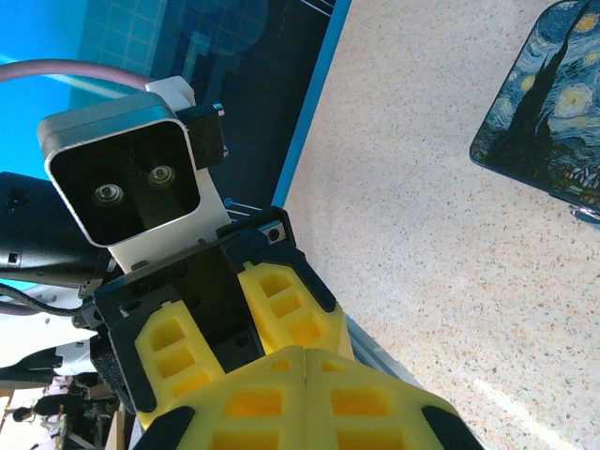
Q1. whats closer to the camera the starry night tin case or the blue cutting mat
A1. the starry night tin case

